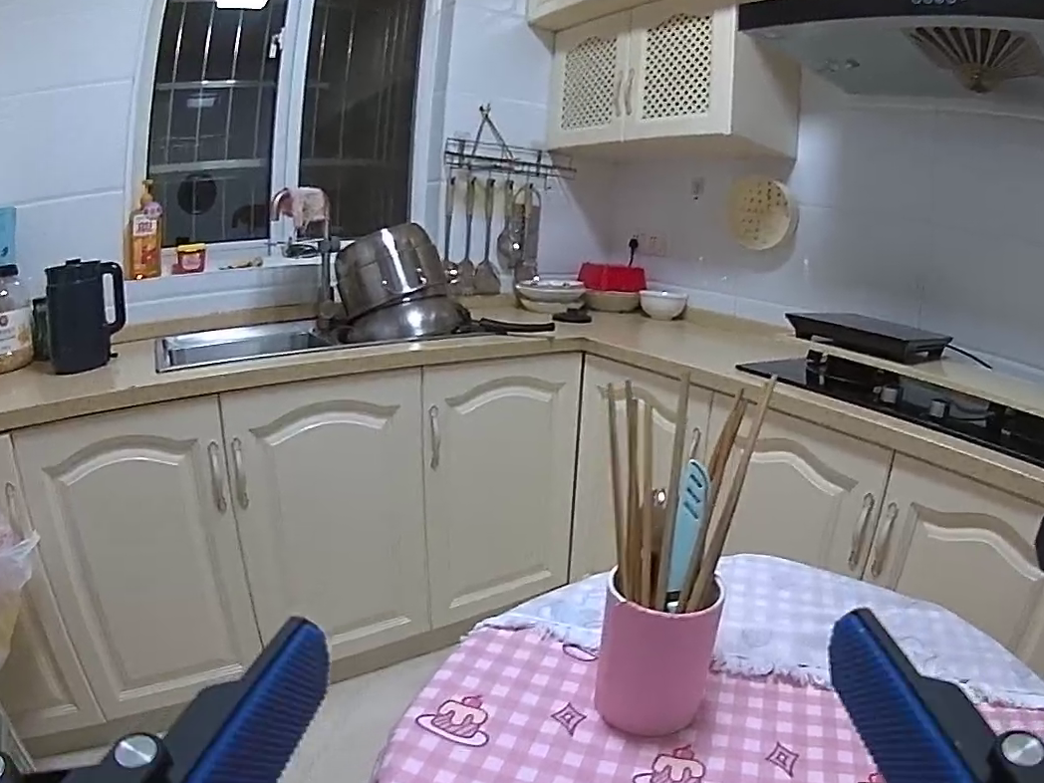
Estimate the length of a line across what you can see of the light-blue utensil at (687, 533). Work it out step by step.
Real size ≈ 9.7 cm
Edge pixels: (679, 593), (698, 460)
Size in the image = √((698 - 679)² + (593 - 460)²) = 134 px
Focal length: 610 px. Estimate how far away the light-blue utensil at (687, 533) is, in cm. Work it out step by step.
Depth = focal length · real size / size in the image = 610 · 9.7 / 134 = 44.2 cm
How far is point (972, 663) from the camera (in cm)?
45.9
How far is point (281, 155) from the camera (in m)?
1.442
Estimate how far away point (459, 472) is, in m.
1.374
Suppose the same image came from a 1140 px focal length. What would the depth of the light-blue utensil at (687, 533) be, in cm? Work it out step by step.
Depth = focal length · real size / size in the image = 1140 · 9.7 / 134 = 82.5 cm
